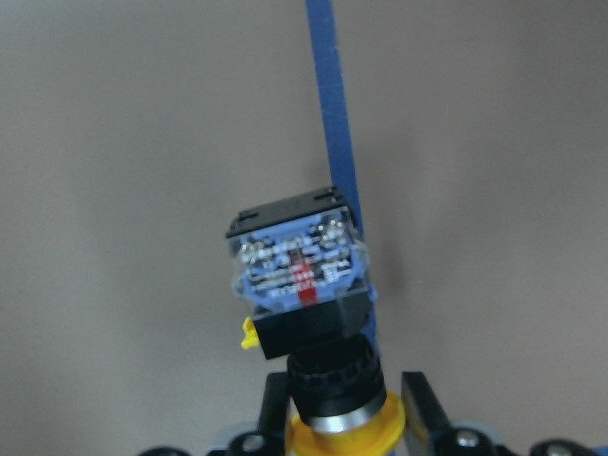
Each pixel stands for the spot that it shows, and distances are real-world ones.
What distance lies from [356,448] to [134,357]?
116mm

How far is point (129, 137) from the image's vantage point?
19.0 cm

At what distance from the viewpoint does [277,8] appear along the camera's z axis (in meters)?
0.178

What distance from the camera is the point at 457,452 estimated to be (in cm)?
10.6

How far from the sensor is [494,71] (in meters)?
0.176

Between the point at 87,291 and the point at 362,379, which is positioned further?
the point at 87,291

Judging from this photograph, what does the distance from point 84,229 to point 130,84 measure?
0.064 metres

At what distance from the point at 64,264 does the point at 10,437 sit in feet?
0.298

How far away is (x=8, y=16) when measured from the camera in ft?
0.607

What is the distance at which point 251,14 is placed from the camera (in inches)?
7.04

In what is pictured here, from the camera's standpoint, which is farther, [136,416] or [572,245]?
[136,416]

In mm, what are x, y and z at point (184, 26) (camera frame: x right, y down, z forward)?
(-46, -78, 181)

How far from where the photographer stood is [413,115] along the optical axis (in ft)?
0.592

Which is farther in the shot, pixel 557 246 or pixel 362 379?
pixel 557 246

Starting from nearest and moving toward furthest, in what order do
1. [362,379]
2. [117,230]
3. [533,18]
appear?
[362,379], [533,18], [117,230]

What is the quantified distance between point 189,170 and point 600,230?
0.167 m

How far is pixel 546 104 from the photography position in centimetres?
17.6

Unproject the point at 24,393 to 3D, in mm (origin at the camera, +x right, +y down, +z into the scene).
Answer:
(-128, 76, 212)

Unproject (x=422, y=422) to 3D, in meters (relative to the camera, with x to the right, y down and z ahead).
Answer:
(0.032, 0.053, 0.125)

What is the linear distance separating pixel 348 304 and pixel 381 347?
0.268 feet

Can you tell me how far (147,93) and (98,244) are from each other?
67 mm

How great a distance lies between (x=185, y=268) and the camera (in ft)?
0.647

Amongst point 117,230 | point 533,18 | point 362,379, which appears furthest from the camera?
point 117,230
